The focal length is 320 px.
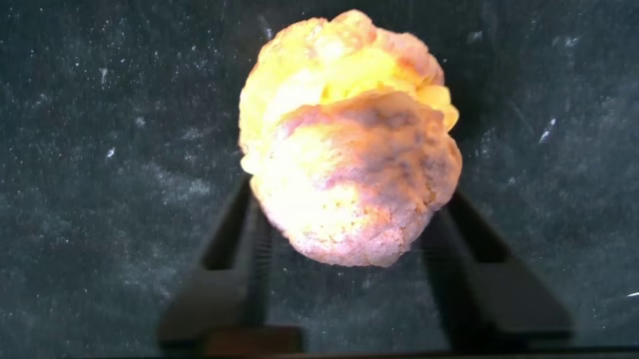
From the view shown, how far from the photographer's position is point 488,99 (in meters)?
0.13

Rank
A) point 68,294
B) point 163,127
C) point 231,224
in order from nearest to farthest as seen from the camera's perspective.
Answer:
1. point 231,224
2. point 163,127
3. point 68,294

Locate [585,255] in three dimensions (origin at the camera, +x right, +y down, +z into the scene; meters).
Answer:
(0.146, 0.041, 0.171)

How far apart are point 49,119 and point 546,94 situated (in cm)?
18.7

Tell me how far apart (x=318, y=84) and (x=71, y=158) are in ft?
0.32

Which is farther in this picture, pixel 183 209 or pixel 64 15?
pixel 183 209

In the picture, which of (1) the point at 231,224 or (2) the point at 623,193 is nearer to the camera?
(1) the point at 231,224

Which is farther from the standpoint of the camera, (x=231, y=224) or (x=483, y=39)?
(x=483, y=39)

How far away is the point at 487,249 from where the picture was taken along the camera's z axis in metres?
0.08

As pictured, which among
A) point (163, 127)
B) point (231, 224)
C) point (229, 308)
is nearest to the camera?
point (229, 308)

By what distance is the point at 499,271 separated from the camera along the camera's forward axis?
0.243 feet

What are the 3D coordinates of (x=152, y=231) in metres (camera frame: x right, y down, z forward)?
(-0.067, 0.022, 0.133)

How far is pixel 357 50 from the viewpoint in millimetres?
84

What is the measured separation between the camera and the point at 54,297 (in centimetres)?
14.1

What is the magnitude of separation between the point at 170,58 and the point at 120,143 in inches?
1.44

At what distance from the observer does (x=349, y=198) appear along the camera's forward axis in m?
0.07

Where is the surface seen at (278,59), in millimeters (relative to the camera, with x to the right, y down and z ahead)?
(-10, -33, 88)

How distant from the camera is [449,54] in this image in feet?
0.39

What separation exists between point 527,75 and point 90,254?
0.19 m

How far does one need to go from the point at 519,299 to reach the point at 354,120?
0.05m

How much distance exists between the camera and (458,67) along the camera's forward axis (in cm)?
12.0

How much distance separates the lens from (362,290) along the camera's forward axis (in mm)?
161
